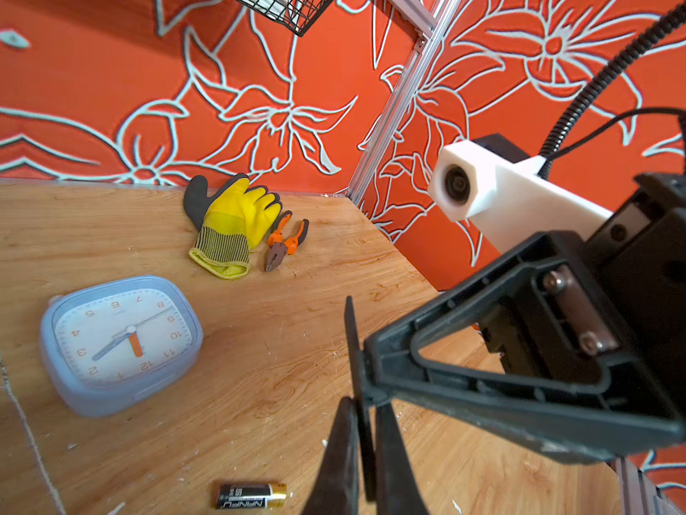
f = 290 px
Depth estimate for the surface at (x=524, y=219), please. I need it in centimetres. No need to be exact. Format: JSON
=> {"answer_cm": 15}
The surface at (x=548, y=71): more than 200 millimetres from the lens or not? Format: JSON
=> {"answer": true}
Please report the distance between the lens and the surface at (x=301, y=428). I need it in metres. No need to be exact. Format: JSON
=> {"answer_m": 0.29}
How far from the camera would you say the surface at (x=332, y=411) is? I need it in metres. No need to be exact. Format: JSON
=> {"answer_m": 0.31}
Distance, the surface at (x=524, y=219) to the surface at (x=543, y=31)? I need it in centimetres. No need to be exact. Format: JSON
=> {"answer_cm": 57}
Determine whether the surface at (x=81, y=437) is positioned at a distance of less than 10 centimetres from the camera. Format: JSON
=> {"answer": false}
